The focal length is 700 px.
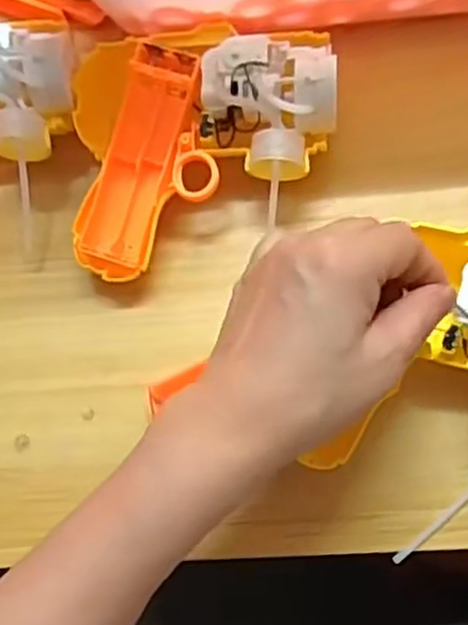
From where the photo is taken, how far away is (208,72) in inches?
14.80

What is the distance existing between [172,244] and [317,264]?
143 mm

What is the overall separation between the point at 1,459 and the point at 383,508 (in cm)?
20.4

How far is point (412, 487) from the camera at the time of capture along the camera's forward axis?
344 mm

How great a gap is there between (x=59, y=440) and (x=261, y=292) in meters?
0.16

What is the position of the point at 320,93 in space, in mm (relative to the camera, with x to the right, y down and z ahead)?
(42, -102, 358)

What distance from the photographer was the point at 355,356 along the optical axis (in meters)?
0.26

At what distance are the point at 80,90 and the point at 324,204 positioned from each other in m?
0.14

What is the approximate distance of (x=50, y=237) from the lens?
0.40m

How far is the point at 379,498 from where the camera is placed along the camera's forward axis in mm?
345

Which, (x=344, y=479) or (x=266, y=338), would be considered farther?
(x=344, y=479)

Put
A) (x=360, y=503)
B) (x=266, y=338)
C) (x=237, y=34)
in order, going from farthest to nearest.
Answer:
(x=237, y=34) > (x=360, y=503) > (x=266, y=338)

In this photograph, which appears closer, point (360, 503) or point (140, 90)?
point (360, 503)

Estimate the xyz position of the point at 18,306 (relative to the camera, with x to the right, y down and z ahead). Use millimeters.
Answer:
(-118, -1, 394)

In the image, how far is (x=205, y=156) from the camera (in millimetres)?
374

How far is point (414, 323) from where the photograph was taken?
286mm

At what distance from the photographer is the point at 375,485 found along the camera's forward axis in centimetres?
34.7

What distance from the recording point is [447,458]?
13.53 inches

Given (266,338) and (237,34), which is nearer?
(266,338)

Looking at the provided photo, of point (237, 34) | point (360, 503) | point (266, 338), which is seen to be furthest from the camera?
point (237, 34)

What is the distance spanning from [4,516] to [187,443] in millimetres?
170

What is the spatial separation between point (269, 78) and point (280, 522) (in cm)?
21.7

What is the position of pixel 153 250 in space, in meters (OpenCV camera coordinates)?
(-0.043, -0.031, 0.389)
